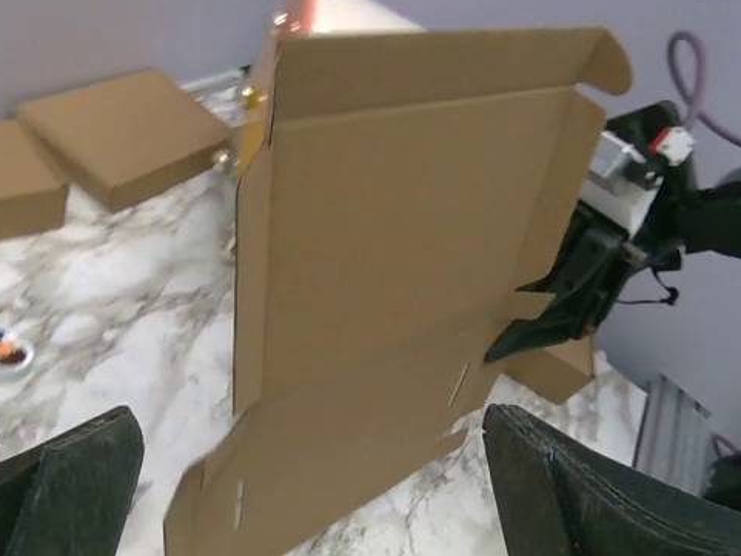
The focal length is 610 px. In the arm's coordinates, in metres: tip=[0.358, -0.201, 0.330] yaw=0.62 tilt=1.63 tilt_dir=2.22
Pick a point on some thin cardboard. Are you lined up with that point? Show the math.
Thin cardboard: pixel (409, 190)
Spot straight below the gripper: below the image
Offset right in the image: about 0.045 m
Offset up in the image: about 0.145 m
Image right, in the arm's axes = (cos(yaw), sin(yaw)) = (cos(0.62), sin(0.62)) = (0.814, 0.581)
Image up, in the arm's axes = (-sin(yaw), cos(yaw)) = (-0.581, 0.814)
Move = offset right * image right + offset up * image up = 0.045 * (0.814, 0.581) + 0.145 * (-0.581, 0.814) = (-0.048, 0.144) m
Goal = tip + move = (0.358, -0.201) + (-0.048, 0.144) = (0.310, -0.057) m
Distance to move = sqrt((-0.048)^2 + 0.144^2) = 0.152 m
Lined up (within 0.02 m)? 0.152 >= 0.02, so no
